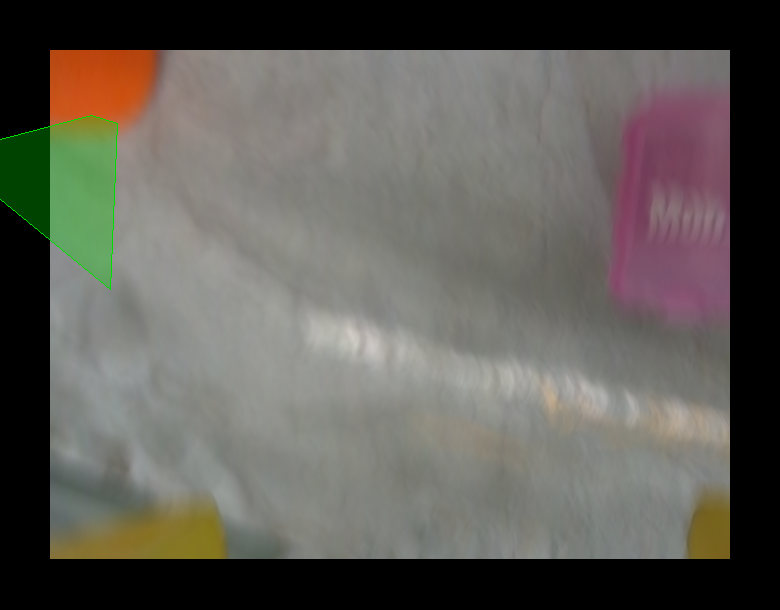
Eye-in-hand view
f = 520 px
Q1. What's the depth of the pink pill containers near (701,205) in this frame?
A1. 3.7 inches.

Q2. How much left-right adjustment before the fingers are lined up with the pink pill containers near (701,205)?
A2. 1.8 inches to the right.

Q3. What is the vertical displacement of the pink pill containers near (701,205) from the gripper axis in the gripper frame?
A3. 2.1 inches up.

